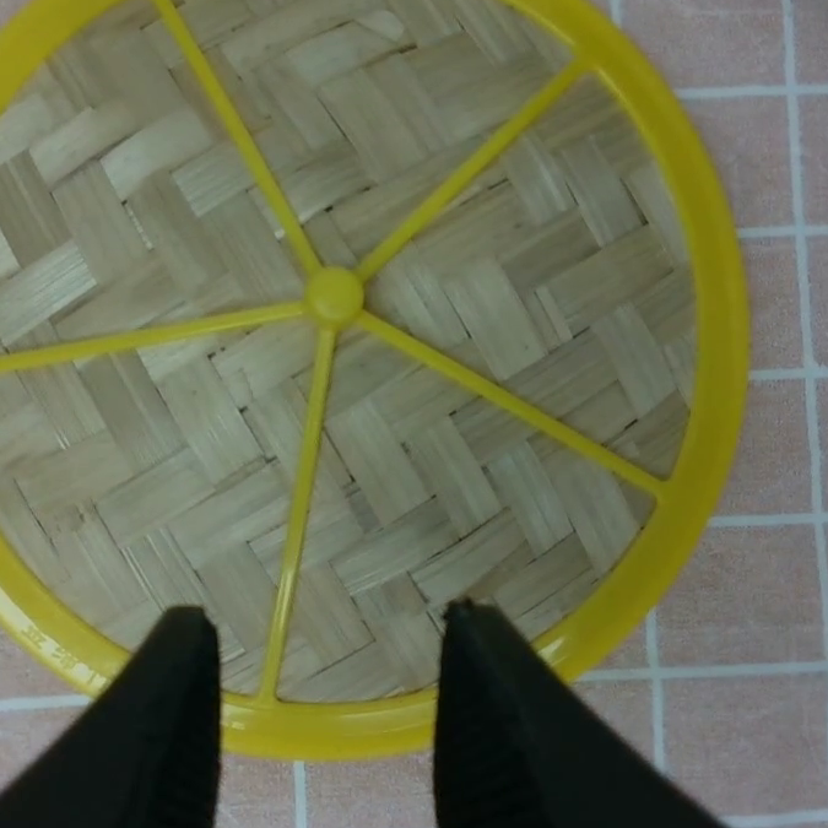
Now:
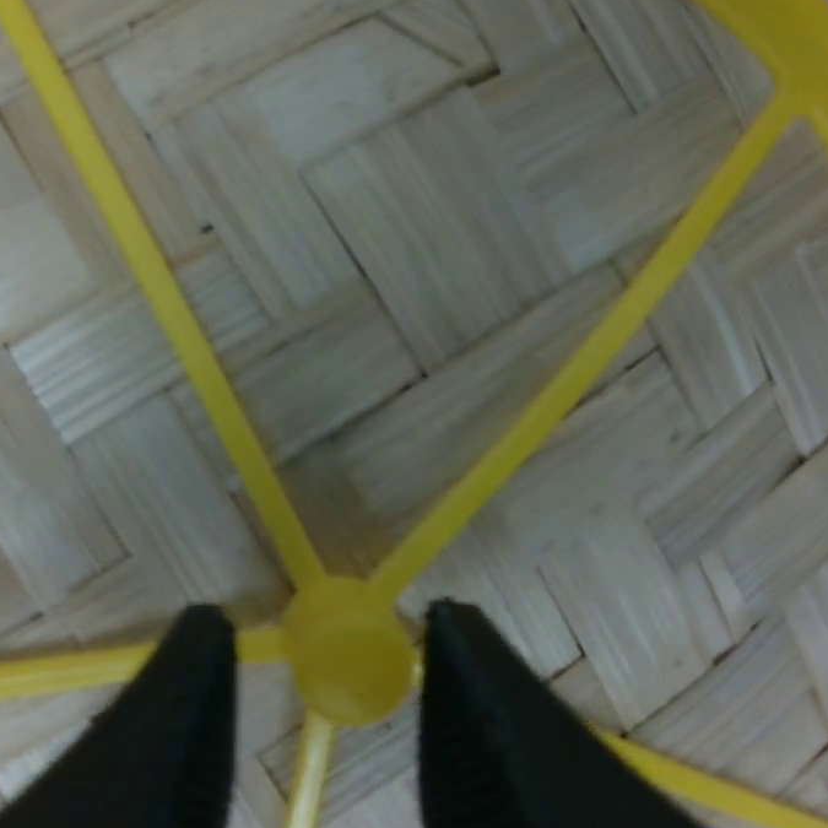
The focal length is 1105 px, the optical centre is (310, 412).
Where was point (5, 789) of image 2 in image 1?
[164, 396]
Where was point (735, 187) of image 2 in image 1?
[549, 102]
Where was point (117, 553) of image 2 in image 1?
[221, 269]
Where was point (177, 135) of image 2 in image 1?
[253, 77]
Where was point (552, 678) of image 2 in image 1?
[453, 347]
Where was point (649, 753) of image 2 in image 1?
[513, 396]
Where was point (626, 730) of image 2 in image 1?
[498, 382]
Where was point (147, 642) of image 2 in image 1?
[234, 313]
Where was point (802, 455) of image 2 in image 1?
[599, 246]
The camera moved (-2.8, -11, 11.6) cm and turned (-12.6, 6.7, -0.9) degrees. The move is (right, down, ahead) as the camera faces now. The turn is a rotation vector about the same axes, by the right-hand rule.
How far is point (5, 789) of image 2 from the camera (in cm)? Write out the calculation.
Match in image 1: (164, 396)
Lens distortion: small
Without the rotation = (164, 396) rotated by (12.6, -6.7, 0.9) degrees = (25, 141)
Disparity in y = 141 - 789 = -648 px
Pixels from centre = 141 - 412 = -271 px
Depth = (focal length · move down - pixels from centre · move ahead) / disparity = (1105 · (-11) - (-271) · 11.6) / (-648) = (-12155 - (-3143.6)) / (-648) = -9011.4 / (-648) = 13.9 cm
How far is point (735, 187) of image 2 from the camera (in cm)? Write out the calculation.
Match in image 1: (549, 102)
Lens distortion: small
Without the rotation = (549, 102) rotated by (12.6, -6.7, 0.9) degrees = (439, -170)
Disparity in y = -170 - 187 = -357 px
Pixels from centre = -170 - 412 = -582 px
Depth = (focal length · move down - pixels from centre · move ahead) / disparity = (1105 · (-11) - (-582) · 11.6) / (-357) = (-12155 - (-6751.2)) / (-357) = -5403.8 / (-357) = 15.1 cm
